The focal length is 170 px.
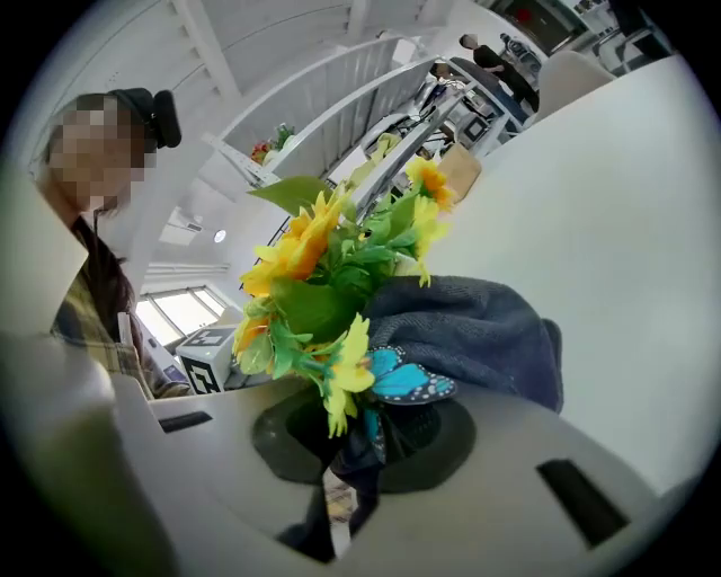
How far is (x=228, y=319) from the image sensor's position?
2590 millimetres

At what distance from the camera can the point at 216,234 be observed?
480.0 cm

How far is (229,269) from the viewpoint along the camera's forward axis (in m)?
5.721

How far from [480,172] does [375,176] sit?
550mm

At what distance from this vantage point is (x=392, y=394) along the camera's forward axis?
70mm

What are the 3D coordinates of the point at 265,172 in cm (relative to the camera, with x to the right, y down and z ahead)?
(-46.4, -51.0, 63.9)

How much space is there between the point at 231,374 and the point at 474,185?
0.497m

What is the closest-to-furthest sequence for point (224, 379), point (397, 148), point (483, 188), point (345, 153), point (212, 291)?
point (224, 379) → point (483, 188) → point (397, 148) → point (345, 153) → point (212, 291)

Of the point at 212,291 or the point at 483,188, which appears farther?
the point at 212,291

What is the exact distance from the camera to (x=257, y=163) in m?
0.628

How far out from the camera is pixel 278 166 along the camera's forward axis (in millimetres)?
662

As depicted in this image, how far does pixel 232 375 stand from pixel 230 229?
24.946ft

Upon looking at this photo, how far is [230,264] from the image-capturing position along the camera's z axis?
5689 millimetres

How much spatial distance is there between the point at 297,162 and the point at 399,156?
55.4 cm

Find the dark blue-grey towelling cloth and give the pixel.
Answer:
(479, 327)

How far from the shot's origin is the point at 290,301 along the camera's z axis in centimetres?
10.5

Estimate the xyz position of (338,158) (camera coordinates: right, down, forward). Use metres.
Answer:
(-0.224, -1.039, 1.220)
